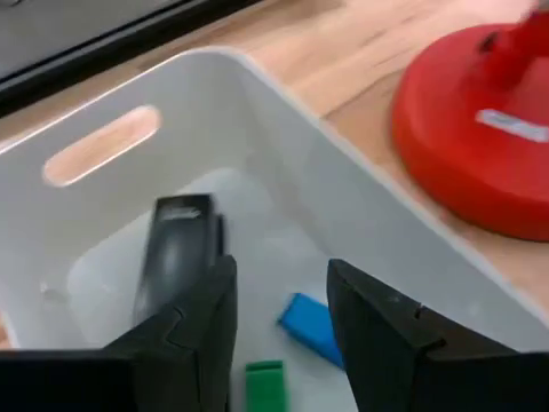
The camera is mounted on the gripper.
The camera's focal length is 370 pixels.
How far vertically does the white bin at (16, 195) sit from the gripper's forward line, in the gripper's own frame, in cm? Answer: 1.0 centimeters up
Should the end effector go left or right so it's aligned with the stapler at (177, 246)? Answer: left
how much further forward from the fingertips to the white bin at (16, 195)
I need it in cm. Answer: approximately 4.5 centimeters
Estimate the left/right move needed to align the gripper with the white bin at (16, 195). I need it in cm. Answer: 10.4 centimeters to the left
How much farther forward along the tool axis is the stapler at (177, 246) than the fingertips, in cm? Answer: approximately 4.7 centimeters
